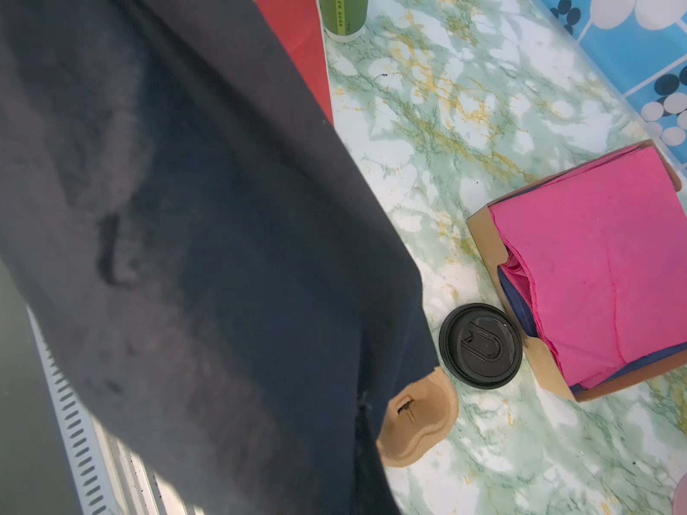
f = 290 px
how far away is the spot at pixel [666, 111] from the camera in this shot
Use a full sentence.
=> Relative to the camera, the spot at pixel [666, 111] sits at a depth of 0.397 m.
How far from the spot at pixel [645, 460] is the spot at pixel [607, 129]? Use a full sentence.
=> The straight-line distance between the spot at pixel [607, 129] and the spot at pixel [645, 460] is 0.388 m.
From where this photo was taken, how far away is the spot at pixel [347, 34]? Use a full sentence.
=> The spot at pixel [347, 34] has a depth from the camera of 0.424 m.
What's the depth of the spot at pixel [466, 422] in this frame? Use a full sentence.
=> The z-distance from the camera to the spot at pixel [466, 422] is 0.343 m.
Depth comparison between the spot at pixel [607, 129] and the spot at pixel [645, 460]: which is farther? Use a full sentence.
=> From the camera's viewpoint, the farther of the spot at pixel [607, 129] and the spot at pixel [645, 460] is the spot at pixel [607, 129].
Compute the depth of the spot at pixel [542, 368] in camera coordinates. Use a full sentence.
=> Looking through the camera, the spot at pixel [542, 368] is about 0.330 m away.
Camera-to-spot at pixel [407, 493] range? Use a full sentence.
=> In this image, the depth of the spot at pixel [407, 493] is roughly 0.329 m.
